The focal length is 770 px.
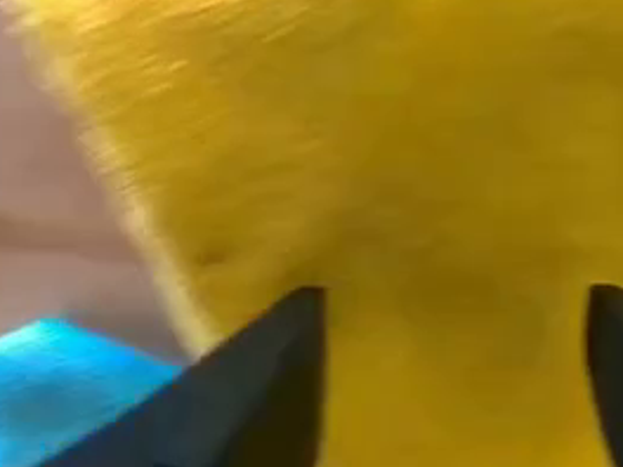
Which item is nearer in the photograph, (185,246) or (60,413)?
(185,246)

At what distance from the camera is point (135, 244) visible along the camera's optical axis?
0.210 m

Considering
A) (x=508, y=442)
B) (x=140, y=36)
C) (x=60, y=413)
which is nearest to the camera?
(x=140, y=36)

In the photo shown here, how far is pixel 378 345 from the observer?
12.4 cm

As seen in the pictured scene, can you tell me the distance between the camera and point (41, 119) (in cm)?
21.1

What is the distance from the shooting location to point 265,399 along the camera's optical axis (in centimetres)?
7.4

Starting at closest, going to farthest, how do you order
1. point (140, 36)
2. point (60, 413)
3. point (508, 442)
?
point (140, 36), point (508, 442), point (60, 413)

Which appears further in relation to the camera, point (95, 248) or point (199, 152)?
point (95, 248)

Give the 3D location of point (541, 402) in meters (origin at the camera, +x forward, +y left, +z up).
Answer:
(0.131, -0.040, -0.029)

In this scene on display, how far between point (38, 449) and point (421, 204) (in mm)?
143

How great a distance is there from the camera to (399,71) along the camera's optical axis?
0.352 ft

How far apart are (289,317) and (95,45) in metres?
0.047

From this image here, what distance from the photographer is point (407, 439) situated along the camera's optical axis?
12.9 cm

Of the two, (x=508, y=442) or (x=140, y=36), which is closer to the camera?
(x=140, y=36)

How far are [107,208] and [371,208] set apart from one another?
0.113m

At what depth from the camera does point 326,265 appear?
0.118 m

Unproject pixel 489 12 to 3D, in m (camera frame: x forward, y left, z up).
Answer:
(0.106, -0.026, 0.032)

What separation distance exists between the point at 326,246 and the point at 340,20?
0.034 meters

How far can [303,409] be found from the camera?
3.50 inches

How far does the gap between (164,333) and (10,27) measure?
90mm

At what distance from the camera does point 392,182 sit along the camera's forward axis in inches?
4.55

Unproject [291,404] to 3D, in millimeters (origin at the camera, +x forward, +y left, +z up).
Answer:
(83, 2, -18)

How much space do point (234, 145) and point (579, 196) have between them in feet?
0.185
